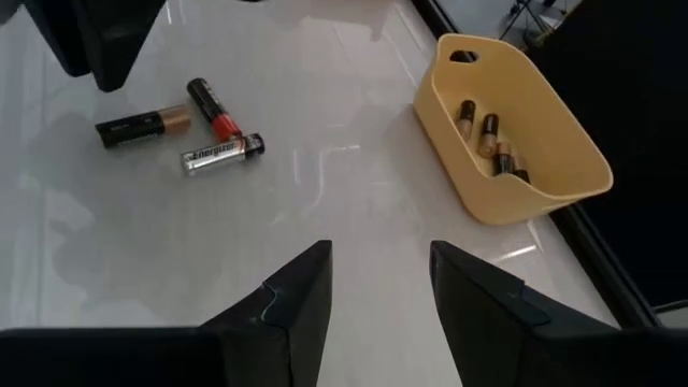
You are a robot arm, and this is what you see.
Which side edge of the image is the yellow bin near (500,81) close to, right or left? Answer in JSON. -> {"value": "right"}
If the small silver-and-black cylindrical battery near (469,103) were stacked directly on top of the silvery battery near (230,152), which way would the small silver-and-black cylindrical battery near (469,103) have to shift sideways in the image: right or left? Answer in JSON. -> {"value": "left"}
If this image were spun half a turn, would the gripper appear left of the silvery battery near (230,152)? Answer in JSON. -> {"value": "yes"}
